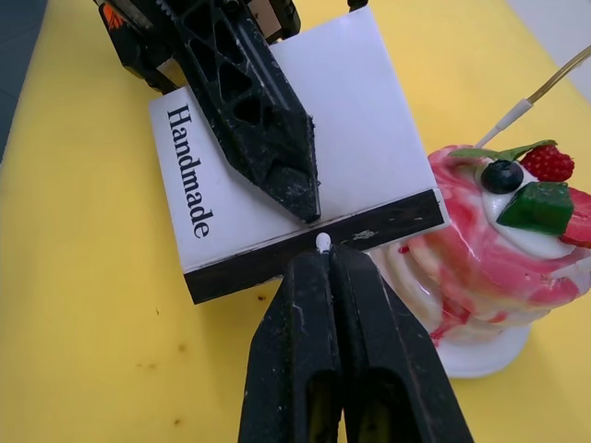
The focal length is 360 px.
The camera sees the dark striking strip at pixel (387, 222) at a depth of 11.0 centimetres.
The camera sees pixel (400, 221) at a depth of 10.9 centimetres.
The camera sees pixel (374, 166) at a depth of 11.1 centimetres.
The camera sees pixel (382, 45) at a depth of 11.8 centimetres.
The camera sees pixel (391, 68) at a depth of 11.6 centimetres.
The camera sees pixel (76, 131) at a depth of 19.6 centimetres.
